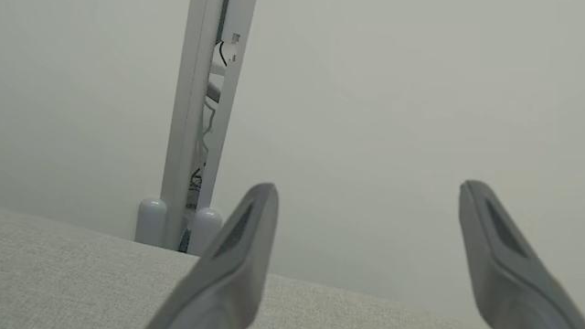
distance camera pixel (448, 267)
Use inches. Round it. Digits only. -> 27
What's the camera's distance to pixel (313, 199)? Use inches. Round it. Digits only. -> 26
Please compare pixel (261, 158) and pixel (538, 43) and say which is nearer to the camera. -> pixel (538, 43)
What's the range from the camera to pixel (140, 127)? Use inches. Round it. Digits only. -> 25
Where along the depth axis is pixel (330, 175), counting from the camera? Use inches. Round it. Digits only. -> 25
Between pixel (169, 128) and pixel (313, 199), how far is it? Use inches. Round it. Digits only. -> 9
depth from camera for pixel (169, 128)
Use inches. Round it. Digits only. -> 25
